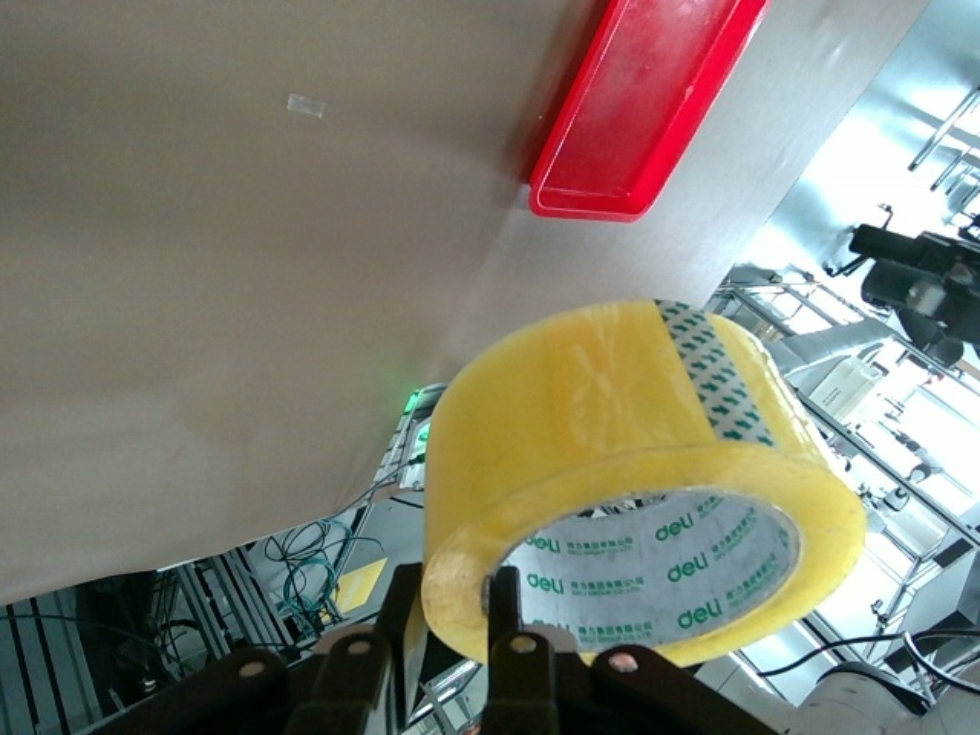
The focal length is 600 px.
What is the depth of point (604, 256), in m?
0.95
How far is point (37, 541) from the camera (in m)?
0.61
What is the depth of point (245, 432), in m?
0.70
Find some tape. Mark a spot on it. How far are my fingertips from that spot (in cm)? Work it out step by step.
Where the fingertips would meet: at (457, 598), depth ≈ 16.4 cm
Tape: at (623, 452), depth ≈ 11.2 cm
Ahead = object depth - fingertip depth = 11.2 - 16.4 = -5.2 cm
Right of the fingertips ≈ 3.5 cm
Down from the fingertips ≈ -4.7 cm
Straight-line distance = √(ahead² + right² + down²) = √((-5.2)² + 3.5² + (-4.7)²) = 7.8 cm
